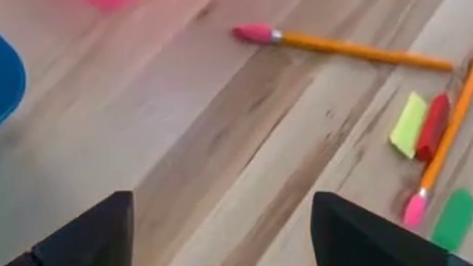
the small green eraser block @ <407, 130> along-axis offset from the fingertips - 23.2 centimeters.
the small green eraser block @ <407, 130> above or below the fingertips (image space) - Above.
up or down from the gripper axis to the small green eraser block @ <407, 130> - Down.
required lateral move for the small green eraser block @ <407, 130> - Right.
